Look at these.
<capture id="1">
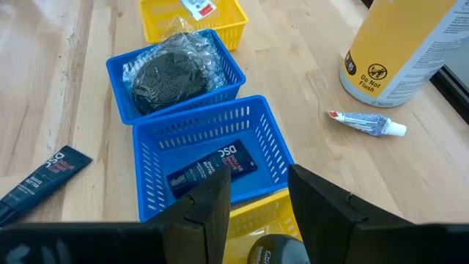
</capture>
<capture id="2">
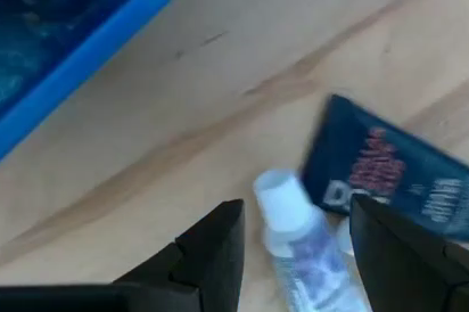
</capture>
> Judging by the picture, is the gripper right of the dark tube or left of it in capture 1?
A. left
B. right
B. right
